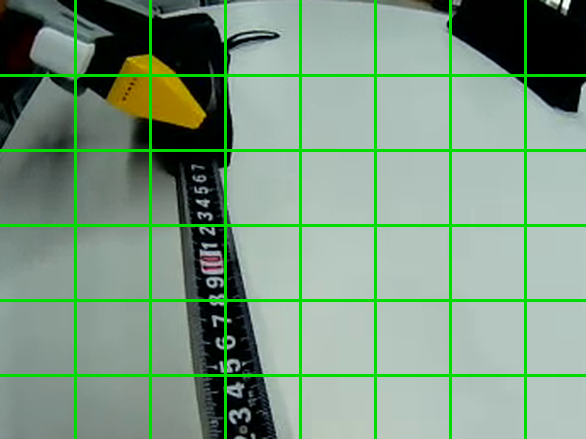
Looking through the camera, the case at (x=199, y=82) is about 7 inches away.
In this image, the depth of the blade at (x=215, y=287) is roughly 6 inches.
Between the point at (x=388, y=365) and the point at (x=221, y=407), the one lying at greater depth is the point at (x=388, y=365).
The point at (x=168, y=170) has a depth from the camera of 8 inches.
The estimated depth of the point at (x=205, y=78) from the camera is 7 inches.
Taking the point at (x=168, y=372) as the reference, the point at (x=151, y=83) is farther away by 1 inch.
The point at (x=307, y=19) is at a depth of 17 inches.
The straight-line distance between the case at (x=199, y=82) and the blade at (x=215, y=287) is 4 inches.
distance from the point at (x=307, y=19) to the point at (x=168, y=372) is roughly 18 inches
